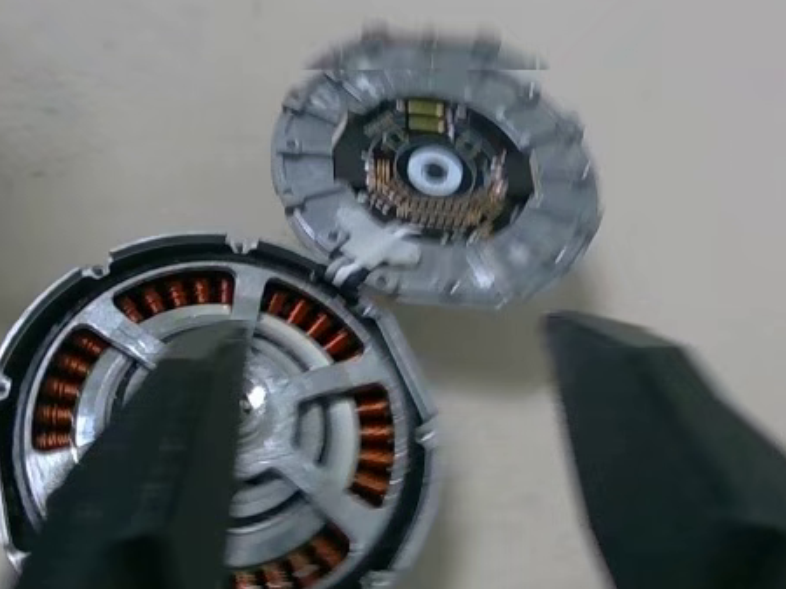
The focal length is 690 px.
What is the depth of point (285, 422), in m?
0.142
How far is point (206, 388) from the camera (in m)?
0.079
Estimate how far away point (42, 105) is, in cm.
21.4
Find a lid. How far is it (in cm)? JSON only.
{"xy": [428, 172], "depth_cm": 18.1}
